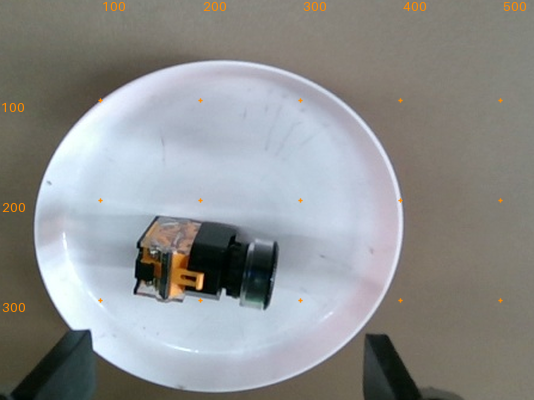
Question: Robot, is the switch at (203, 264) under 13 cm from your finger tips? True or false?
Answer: true

